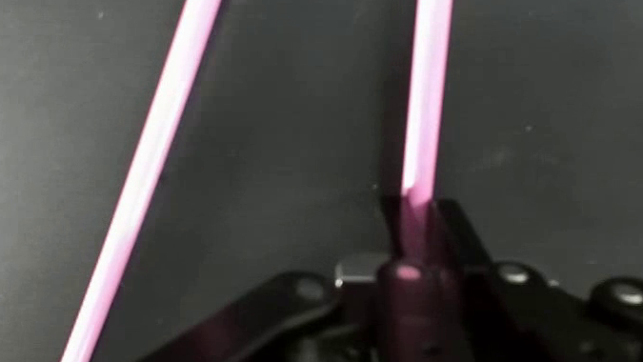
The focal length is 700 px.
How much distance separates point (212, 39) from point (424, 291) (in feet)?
0.273

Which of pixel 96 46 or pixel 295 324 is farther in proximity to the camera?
pixel 96 46

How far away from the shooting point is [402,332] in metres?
0.103

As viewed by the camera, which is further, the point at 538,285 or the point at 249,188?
the point at 249,188

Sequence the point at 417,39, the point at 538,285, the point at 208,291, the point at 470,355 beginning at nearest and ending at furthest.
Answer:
the point at 470,355, the point at 538,285, the point at 417,39, the point at 208,291

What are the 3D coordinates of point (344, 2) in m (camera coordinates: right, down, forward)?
(0.005, -0.042, 0.162)

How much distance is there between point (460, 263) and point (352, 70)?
0.179 feet

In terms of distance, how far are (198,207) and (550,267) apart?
93 mm

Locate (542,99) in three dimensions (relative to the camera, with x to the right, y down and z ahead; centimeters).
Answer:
(5.2, -1.9, 16.7)

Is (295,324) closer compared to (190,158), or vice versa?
(295,324)

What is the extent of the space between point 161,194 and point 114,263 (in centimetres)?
2.7

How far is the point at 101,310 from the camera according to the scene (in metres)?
0.201

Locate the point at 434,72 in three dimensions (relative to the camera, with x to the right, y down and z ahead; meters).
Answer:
(0.027, -0.026, 0.166)

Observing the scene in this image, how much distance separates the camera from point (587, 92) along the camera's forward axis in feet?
0.544

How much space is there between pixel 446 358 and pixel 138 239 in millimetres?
116

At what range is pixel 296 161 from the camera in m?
0.179

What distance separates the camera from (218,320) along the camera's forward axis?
11.2 cm

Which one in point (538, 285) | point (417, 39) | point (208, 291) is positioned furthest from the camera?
point (208, 291)

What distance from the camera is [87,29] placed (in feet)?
0.559

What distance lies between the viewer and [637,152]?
0.558 feet

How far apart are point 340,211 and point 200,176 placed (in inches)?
1.49

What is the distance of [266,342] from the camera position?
106 mm

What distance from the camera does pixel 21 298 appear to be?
0.666 ft
